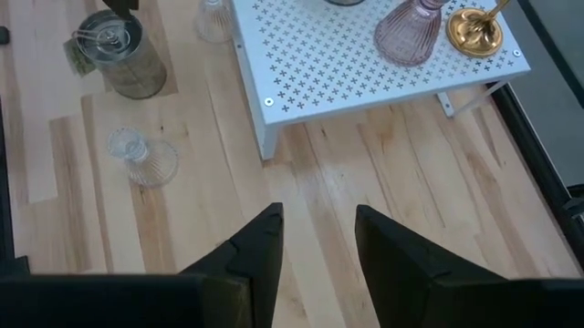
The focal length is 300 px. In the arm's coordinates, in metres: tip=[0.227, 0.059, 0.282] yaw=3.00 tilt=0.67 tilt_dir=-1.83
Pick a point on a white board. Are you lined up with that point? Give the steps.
White board: at (347, 64)
Spot straight below the gripper: (279, 244)
Offset right in the picture ≈ 0.063 m
Offset up in the picture ≈ 0.186 m
Picture right, in the arm's axes = (cos(yaw), sin(yaw)) = (cos(3.00), sin(3.00)) = (-0.990, 0.141)
Picture up, in the arm's axes = (-sin(yaw), cos(yaw)) = (-0.141, -0.990)
Move = offset right × picture right + offset up × picture up = 0.063 × (-0.990, 0.141) + 0.186 × (-0.141, -0.990) = (-0.089, -0.175) m
Goal = tip + move = (0.227, 0.059) + (-0.089, -0.175) = (0.138, -0.116) m
Distance to move = √((-0.089)² + (-0.175)²) = 0.196 m
Lined up (within 0.02 m)? 0.196 ≥ 0.02, so no
